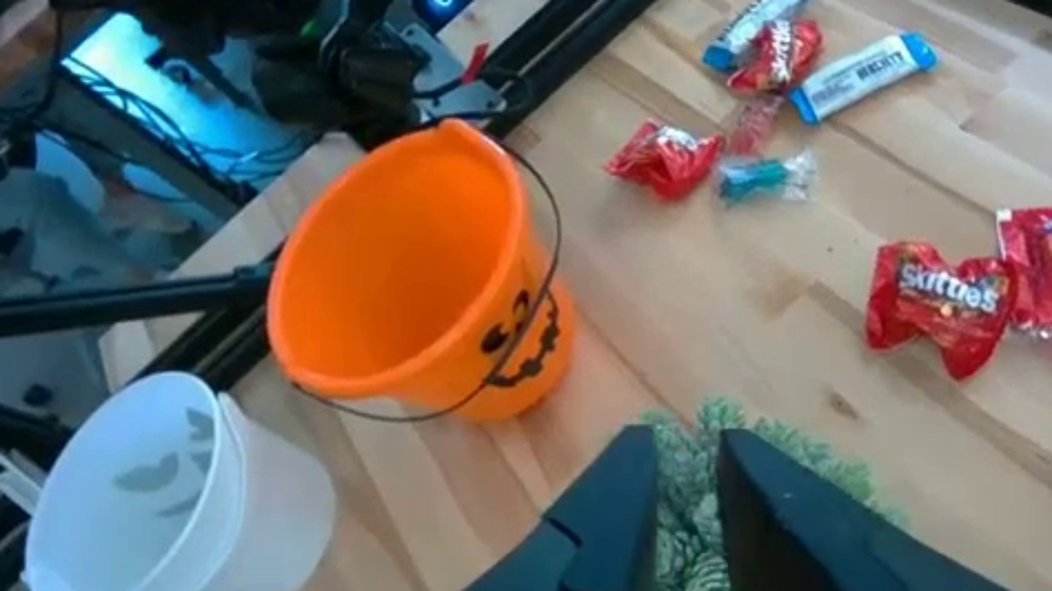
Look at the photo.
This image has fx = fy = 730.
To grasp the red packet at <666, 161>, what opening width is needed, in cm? 4.4 centimetres.
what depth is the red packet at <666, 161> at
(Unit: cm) 49.5 centimetres.
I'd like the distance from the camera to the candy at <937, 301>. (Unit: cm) 37.8 centimetres.
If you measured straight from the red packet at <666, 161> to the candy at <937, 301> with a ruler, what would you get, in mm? 207 millimetres.
